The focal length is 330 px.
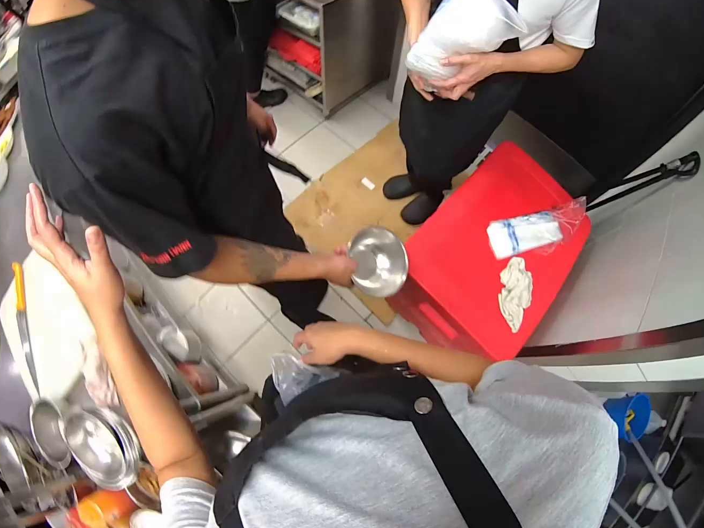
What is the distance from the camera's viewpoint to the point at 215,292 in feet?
4.638

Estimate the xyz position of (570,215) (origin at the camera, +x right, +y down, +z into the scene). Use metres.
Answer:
(0.720, -0.153, 0.898)

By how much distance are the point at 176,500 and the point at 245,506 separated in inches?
4.98

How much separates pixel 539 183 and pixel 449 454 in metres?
1.074

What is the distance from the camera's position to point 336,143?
1652mm

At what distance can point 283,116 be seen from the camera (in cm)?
169.3

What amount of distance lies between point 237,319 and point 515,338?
3.667 feet

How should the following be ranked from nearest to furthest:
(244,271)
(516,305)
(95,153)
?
1. (95,153)
2. (244,271)
3. (516,305)

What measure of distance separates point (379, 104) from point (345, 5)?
621 millimetres

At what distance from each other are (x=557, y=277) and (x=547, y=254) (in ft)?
0.267

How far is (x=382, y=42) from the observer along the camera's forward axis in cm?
138.1

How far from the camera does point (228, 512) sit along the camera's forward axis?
200 mm

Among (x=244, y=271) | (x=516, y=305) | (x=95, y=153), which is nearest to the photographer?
(x=95, y=153)

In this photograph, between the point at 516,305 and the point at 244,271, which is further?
the point at 516,305

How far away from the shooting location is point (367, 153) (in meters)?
1.628

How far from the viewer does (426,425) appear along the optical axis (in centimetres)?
22.3

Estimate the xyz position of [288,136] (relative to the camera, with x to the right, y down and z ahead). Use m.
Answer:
(-0.336, -0.681, 1.646)

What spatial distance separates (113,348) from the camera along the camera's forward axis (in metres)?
0.265

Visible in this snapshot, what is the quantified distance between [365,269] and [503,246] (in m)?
0.471

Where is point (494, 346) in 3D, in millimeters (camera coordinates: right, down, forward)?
(412, 238, 866)

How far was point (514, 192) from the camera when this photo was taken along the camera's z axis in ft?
3.234

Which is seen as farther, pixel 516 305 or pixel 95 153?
pixel 516 305
